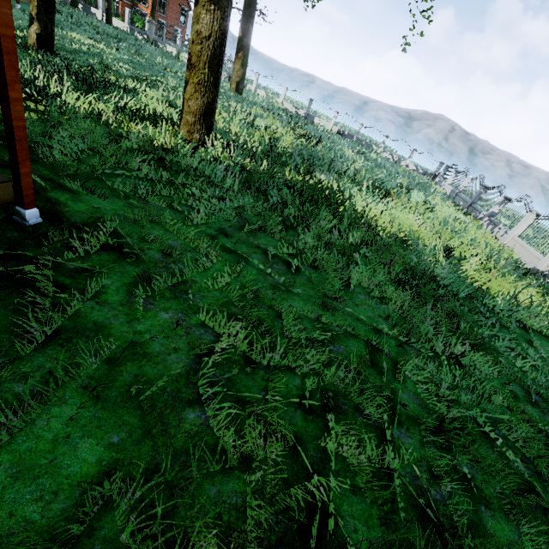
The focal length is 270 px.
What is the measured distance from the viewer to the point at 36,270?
9.96 feet

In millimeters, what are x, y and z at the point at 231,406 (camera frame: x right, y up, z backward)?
(-423, -1284, -2678)

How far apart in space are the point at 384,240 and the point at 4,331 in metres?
7.63

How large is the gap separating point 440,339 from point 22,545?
5590 millimetres

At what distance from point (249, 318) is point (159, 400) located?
1.49 meters

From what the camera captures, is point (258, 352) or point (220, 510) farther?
point (258, 352)

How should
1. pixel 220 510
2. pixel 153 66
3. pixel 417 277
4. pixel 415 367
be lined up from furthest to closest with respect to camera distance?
pixel 153 66 > pixel 417 277 > pixel 415 367 > pixel 220 510

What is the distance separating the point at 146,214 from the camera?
4523 millimetres

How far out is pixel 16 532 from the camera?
5.19 ft

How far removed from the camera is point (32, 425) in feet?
6.60

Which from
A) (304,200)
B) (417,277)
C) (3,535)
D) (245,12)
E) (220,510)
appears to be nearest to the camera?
(3,535)

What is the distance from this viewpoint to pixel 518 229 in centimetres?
1386

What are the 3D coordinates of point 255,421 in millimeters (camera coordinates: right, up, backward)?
(-171, -1301, -2428)

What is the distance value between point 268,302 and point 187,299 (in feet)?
3.86

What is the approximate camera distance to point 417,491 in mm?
2709

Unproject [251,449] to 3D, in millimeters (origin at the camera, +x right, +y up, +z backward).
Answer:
(-203, -1556, -2447)

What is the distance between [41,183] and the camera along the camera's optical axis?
4285 millimetres

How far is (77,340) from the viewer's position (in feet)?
8.56

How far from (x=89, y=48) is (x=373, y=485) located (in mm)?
22544

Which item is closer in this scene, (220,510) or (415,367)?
(220,510)

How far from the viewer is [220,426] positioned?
2494 millimetres

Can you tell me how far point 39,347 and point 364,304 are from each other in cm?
453

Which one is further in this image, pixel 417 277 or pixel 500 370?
pixel 417 277
